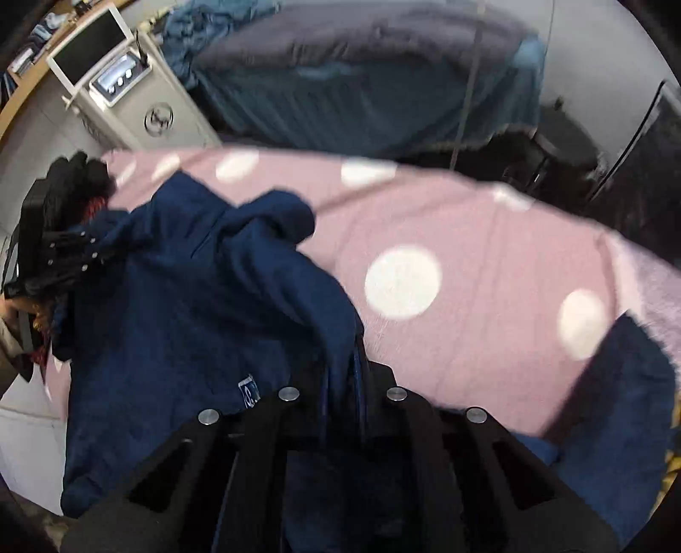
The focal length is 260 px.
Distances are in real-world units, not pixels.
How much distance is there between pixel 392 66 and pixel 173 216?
0.62 meters

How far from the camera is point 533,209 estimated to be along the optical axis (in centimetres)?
23.4

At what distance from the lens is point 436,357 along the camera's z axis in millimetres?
210

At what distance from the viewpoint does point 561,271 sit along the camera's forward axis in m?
0.20

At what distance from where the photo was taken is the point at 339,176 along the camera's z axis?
11.87 inches

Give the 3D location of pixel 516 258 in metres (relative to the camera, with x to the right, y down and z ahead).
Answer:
(0.179, -0.018, 0.218)

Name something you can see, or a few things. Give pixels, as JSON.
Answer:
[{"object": "screen", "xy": [118, 74]}, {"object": "grey cover", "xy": [361, 39]}]

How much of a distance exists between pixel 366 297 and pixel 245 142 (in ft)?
5.07

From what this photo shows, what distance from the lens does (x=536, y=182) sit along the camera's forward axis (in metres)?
0.76

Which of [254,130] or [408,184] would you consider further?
[254,130]

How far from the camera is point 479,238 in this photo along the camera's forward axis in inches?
9.29

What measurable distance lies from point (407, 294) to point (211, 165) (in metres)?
0.37

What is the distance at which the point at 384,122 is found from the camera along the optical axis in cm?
72.2

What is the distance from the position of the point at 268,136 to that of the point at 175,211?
49.72 inches

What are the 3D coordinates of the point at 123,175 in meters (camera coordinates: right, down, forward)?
(-0.530, -0.250, 0.449)

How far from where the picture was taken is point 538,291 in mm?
198

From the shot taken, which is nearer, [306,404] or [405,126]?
[306,404]

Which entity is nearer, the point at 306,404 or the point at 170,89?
the point at 306,404
